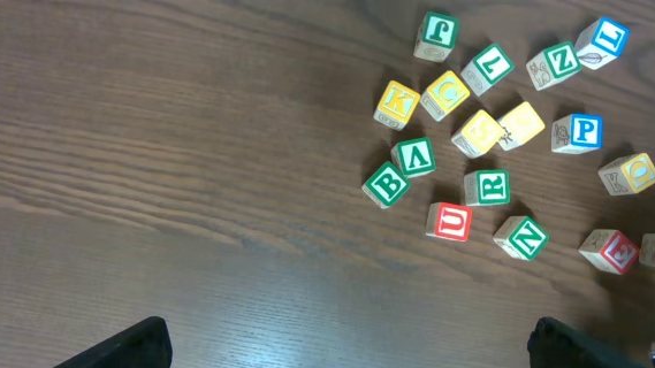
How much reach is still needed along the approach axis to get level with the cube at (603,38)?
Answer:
31.1 centimeters
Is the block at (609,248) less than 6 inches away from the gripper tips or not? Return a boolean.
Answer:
false
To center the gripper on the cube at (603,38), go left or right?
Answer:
right
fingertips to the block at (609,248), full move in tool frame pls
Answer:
23.8 centimeters right, 10.9 centimeters down and 21.5 centimeters forward
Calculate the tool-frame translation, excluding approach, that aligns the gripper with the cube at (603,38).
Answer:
24.0 centimeters right and 6.2 centimeters up
